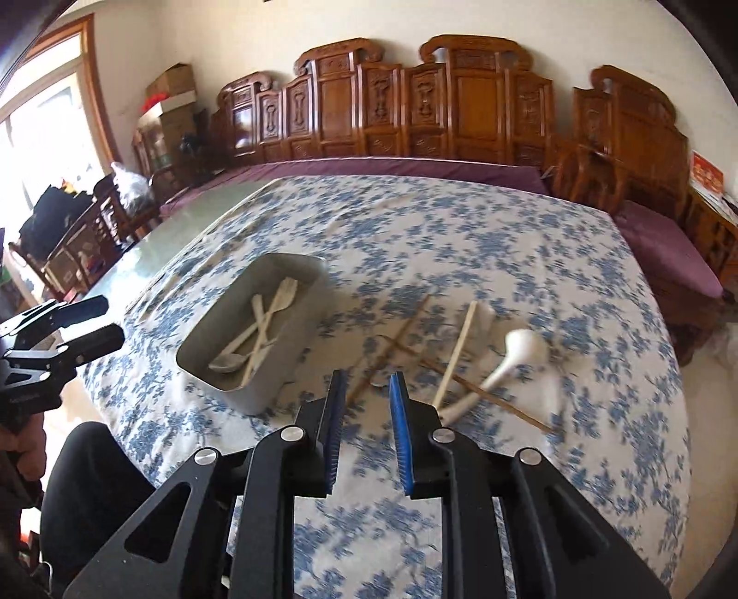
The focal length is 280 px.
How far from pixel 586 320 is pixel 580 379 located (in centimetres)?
10.0

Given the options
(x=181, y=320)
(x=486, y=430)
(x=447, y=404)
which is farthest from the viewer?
(x=181, y=320)

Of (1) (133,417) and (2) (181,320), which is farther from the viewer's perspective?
(2) (181,320)

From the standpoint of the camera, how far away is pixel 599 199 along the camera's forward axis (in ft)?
2.031

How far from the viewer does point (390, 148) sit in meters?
1.213

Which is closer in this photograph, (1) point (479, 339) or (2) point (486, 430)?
(2) point (486, 430)

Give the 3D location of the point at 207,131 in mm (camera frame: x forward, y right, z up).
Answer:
(1534, -1172, 1325)

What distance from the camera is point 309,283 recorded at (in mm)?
387

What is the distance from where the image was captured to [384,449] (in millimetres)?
233

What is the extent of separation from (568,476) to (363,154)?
146.5 centimetres

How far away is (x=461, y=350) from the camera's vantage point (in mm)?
280

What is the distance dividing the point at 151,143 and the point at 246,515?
2.268 meters

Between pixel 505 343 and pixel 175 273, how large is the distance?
0.604 meters

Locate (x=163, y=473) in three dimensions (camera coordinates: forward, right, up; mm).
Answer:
(216, -226, -181)

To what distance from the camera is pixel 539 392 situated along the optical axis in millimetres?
245

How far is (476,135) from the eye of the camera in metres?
1.018

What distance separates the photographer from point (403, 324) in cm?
33.4

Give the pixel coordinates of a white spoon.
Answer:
(508,360)
